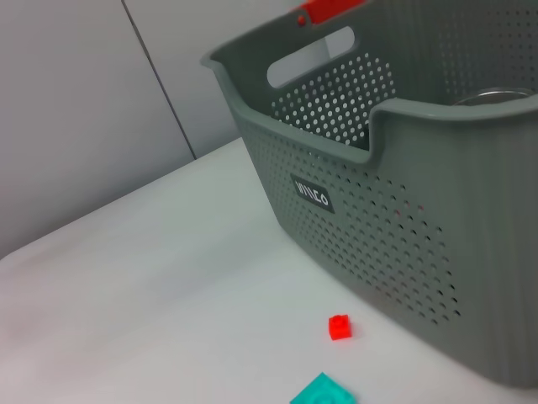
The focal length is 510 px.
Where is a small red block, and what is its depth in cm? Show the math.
Pixel: (340, 326)
Endpoints: (328, 328), (350, 326)
Size in pixels = √((350 − 328)² + (328 − 326)²) = 22 px
Real size ≈ 1.7 cm
Depth = focal length × real size ÷ size in pixels = 510 × 1.7 ÷ 22 = 39.4 cm
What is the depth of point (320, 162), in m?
0.334
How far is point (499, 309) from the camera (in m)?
0.265
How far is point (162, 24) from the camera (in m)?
0.730
